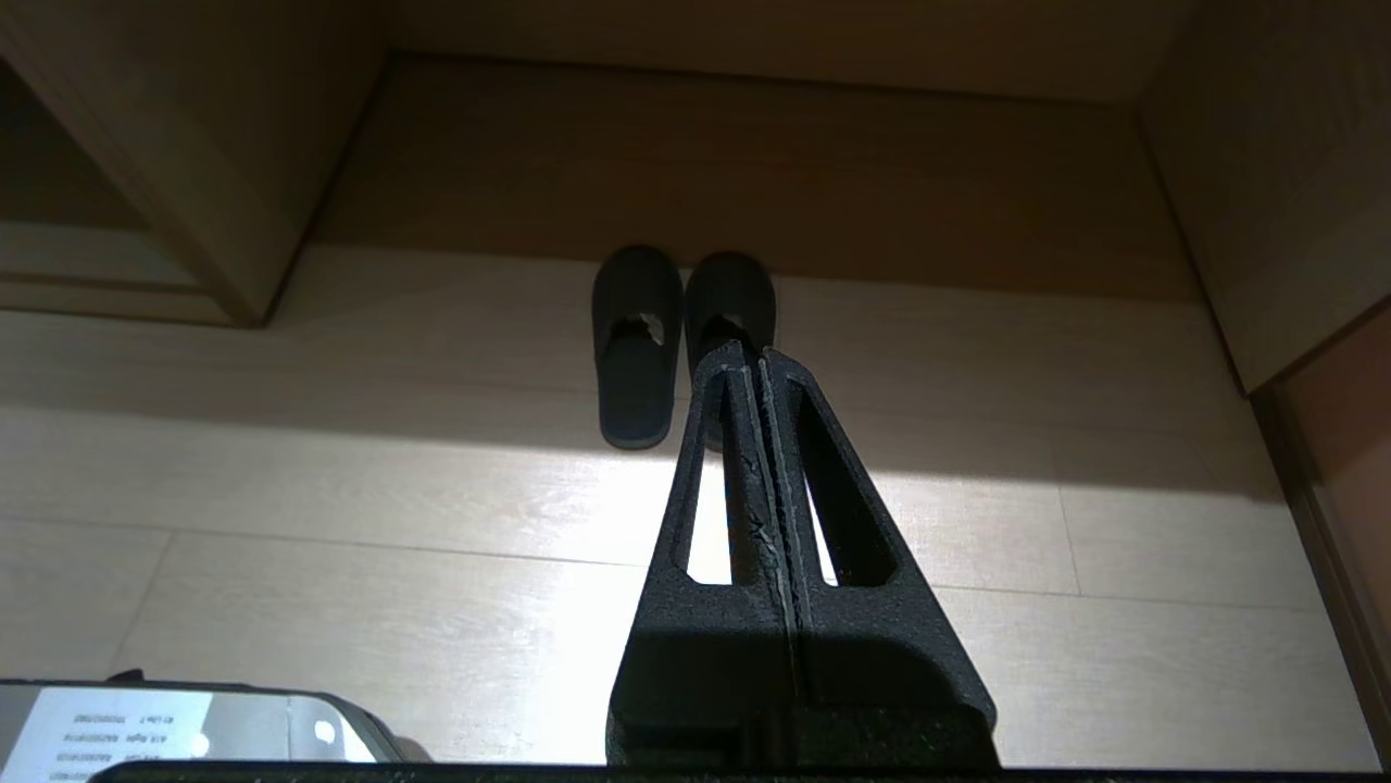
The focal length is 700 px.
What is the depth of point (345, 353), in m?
0.82
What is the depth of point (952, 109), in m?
1.06
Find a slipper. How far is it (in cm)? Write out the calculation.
Pixel: (635, 302)
Endpoints: (594, 347), (678, 347)
Apparent span = 678 - 594 = 84 px
Real span ≈ 9.7 cm
Distance from the camera = focal length × real span / apparent span = 700 × 9.7 / 84 = 80.8 cm
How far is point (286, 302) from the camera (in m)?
0.85
